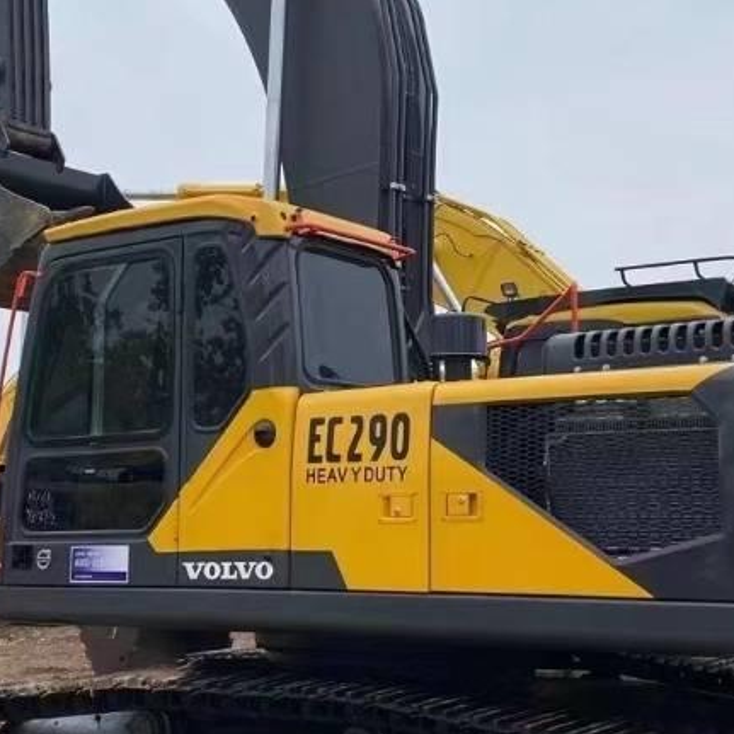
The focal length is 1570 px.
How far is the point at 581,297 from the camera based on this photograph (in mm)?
9954

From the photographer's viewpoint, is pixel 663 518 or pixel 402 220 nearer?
pixel 663 518

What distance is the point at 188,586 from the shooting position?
5374 mm

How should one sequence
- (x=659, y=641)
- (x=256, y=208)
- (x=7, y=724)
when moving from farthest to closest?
(x=7, y=724)
(x=256, y=208)
(x=659, y=641)

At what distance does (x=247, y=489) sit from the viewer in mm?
5263

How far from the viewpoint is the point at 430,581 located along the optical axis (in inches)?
193

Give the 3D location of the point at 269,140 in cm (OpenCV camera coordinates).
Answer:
(-43, -99, 684)

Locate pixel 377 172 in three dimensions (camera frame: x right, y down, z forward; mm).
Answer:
(43, -819, 6591)

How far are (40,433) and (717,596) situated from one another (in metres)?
2.67

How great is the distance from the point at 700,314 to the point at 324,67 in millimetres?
3495

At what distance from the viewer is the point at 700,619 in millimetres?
4431

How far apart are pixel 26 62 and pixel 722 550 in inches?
195

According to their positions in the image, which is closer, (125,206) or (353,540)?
(353,540)

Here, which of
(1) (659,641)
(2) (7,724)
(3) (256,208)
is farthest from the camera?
(2) (7,724)

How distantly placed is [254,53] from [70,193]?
1098 mm

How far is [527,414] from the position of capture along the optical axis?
484 centimetres

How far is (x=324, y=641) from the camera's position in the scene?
569 cm

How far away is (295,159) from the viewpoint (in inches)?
270

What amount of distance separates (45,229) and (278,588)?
88.9 inches

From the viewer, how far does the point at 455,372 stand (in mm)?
5548

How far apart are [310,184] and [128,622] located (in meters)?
2.17

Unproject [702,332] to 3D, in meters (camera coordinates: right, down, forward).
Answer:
(1.06, -0.11, 4.96)

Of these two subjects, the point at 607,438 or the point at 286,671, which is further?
the point at 286,671
